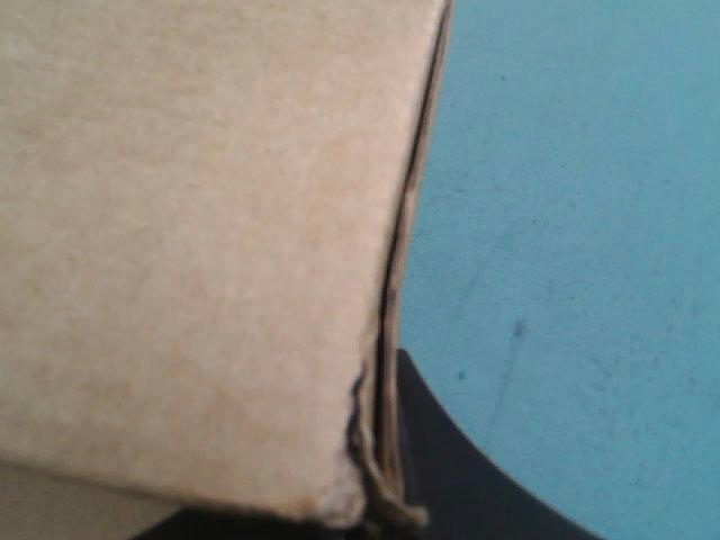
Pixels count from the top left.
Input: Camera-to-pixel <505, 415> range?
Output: 0.267 meters.
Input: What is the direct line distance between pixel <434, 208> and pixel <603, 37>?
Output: 0.153 meters.
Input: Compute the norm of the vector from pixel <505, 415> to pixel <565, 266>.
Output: 0.083 meters.
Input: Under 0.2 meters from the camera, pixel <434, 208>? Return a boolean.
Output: False
